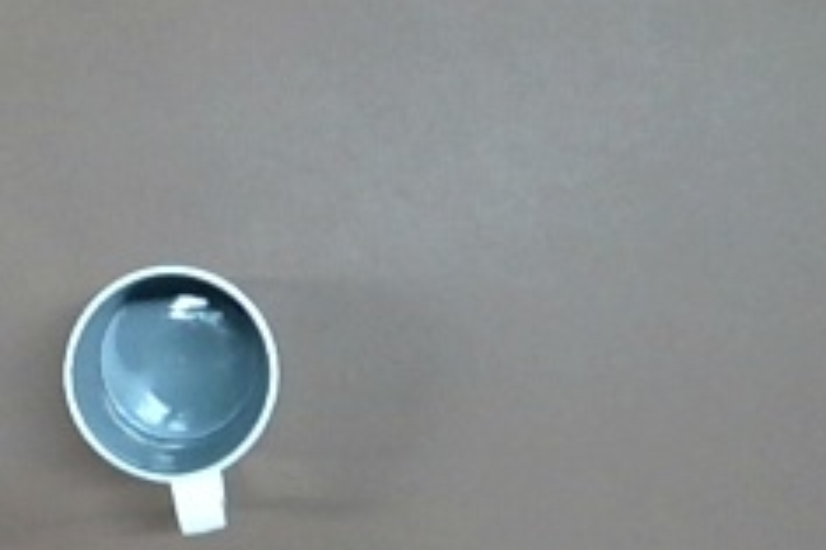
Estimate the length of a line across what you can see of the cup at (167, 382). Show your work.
Physical span: about 9.1 cm
Opposite edges: (125, 472), (216, 279)
Span in pixels = sqrt((216 - 125)^2 + (472 - 279)^2) = 213 px
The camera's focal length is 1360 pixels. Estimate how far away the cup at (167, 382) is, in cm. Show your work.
Distance from the camera = focal length * physical span / span in pixels = 1360 * 9.1 / 213 = 58.1 cm
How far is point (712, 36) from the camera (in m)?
0.59
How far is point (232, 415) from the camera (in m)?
0.60
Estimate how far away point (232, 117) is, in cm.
59.8
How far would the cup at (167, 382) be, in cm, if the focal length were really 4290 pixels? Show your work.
Distance from the camera = focal length * physical span / span in pixels = 4290 * 9.1 / 213 = 183.3 cm
